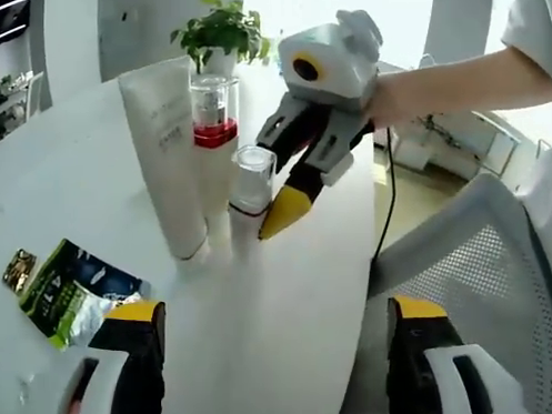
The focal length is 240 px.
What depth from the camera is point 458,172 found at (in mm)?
1881

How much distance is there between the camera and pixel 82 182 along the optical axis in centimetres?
28.7

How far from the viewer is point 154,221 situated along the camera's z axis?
0.258 m

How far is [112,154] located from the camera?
35.1 centimetres

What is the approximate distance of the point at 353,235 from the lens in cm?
28.1

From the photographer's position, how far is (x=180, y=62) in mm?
117

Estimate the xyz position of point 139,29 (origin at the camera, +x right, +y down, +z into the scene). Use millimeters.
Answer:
(-1725, -2218, 1942)

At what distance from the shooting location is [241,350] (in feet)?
0.560

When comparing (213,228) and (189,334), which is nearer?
(189,334)

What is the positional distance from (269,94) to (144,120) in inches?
25.32

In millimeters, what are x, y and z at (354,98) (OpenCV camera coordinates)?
(62, -84, 162)

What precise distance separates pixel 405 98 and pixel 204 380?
0.317 m

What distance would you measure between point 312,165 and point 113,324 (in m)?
0.166

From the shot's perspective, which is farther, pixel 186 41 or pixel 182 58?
pixel 186 41

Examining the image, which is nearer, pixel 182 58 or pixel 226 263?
pixel 182 58

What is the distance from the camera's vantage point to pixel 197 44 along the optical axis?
2.291 feet

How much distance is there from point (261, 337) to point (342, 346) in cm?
7.4

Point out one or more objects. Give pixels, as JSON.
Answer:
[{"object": "white round table", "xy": [44, 184]}, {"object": "green sachet", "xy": [76, 290]}]
